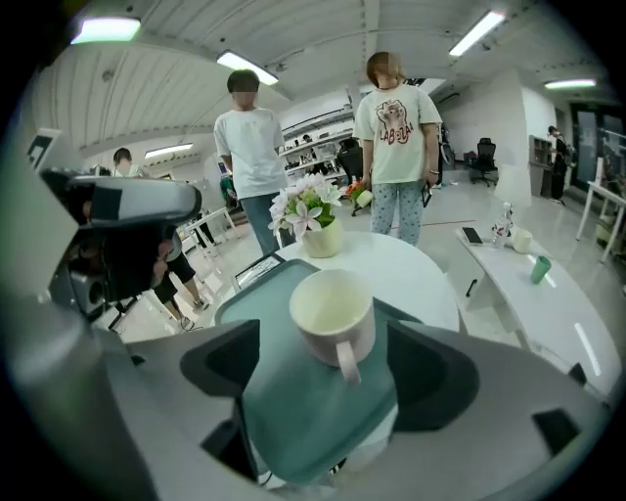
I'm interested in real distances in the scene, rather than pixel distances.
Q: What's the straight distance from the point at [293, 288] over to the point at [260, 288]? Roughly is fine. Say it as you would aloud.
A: Ninety-two millimetres
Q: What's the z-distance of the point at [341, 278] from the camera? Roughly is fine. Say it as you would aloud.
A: One hundred fifty-four millimetres
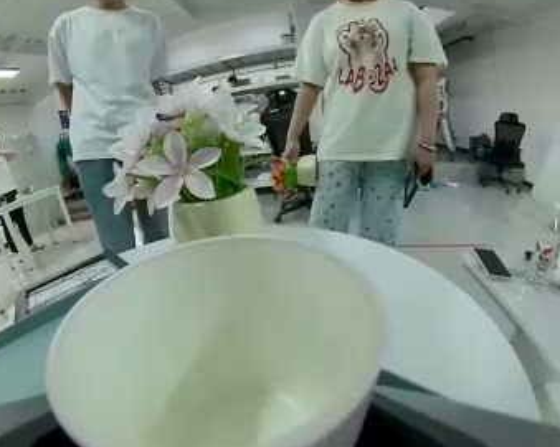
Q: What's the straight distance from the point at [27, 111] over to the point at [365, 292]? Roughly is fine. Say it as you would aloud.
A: Six thousand eighty-one millimetres
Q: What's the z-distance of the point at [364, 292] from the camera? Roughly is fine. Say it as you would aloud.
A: Sixty-five millimetres
